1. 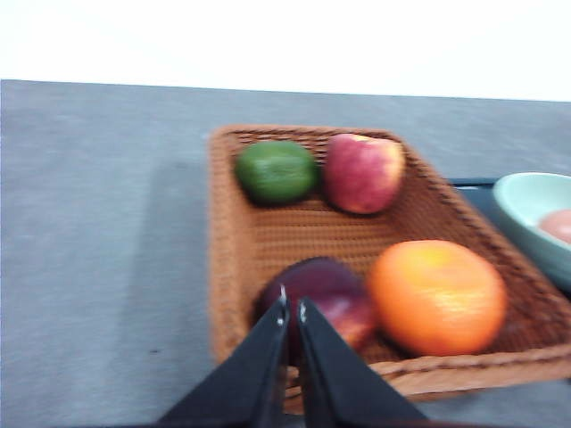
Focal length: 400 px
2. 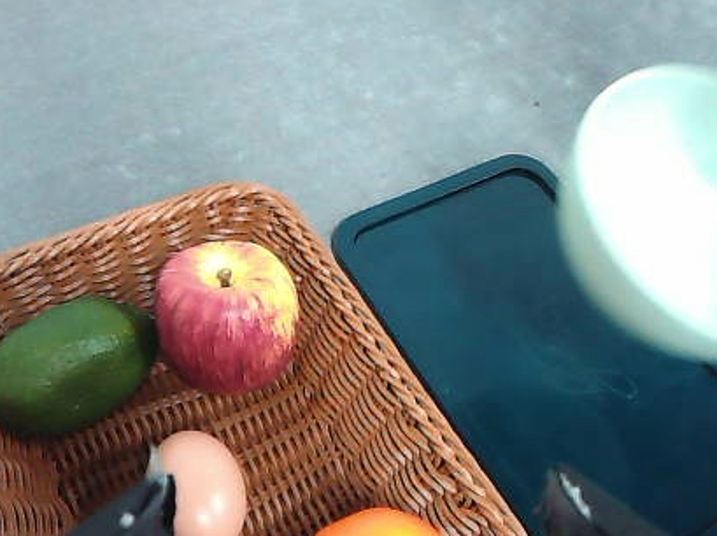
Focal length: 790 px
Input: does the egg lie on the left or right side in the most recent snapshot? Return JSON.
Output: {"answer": "left"}
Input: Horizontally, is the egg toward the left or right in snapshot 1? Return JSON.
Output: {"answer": "right"}
